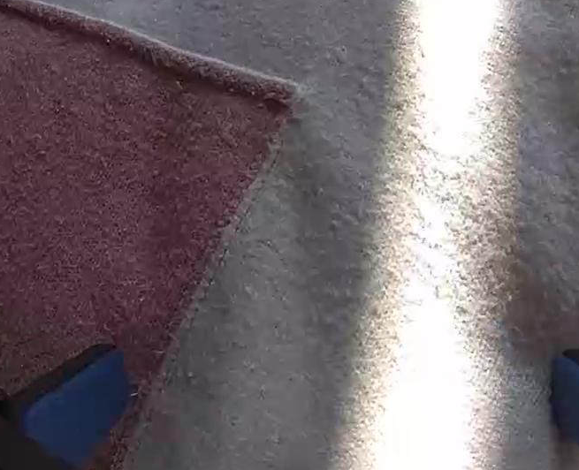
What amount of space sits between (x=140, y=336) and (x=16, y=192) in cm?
6.4

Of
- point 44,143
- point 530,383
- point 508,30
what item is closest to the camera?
point 530,383

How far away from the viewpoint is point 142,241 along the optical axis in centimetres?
17.4

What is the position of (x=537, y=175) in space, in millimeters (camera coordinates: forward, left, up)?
(153, -61, 14)

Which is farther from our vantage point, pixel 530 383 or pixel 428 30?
pixel 428 30

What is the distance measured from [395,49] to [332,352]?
0.269ft

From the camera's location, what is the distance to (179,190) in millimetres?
174

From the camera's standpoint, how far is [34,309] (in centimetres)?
17.4

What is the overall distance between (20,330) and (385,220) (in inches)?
4.11

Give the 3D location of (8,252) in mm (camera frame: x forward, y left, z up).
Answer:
(182, 83, -6)

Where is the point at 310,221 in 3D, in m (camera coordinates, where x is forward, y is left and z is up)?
(0.162, -0.005, 0.003)

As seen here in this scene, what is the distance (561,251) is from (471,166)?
0.100 feet

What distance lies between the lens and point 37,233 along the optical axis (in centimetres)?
18.2

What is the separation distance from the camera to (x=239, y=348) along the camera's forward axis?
0.157m

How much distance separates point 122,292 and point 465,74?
4.21 inches

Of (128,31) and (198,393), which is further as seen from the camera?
(128,31)

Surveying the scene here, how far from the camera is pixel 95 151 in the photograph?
18.6cm

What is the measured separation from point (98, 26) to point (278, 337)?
118 mm

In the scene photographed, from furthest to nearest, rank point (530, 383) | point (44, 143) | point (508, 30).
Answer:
point (44, 143)
point (508, 30)
point (530, 383)

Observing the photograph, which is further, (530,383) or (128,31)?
(128,31)

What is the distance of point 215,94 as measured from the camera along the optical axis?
0.592 ft

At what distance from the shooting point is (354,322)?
153 millimetres

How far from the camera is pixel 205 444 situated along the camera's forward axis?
0.499 feet
